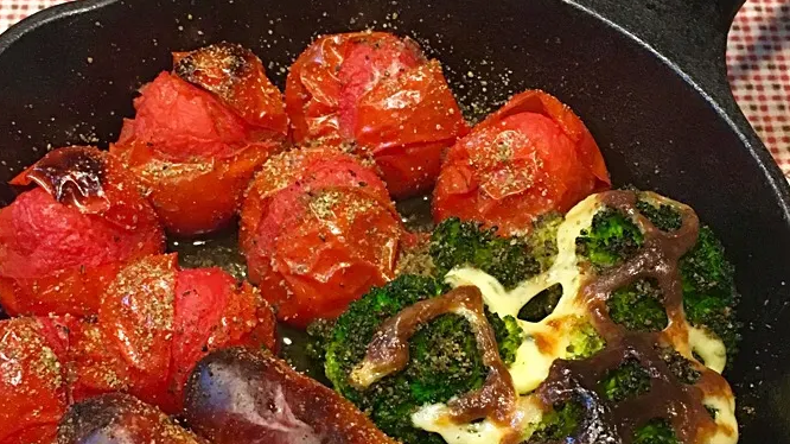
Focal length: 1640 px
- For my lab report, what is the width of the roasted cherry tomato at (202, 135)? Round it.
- 3cm
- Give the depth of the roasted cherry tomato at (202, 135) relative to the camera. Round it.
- 31cm
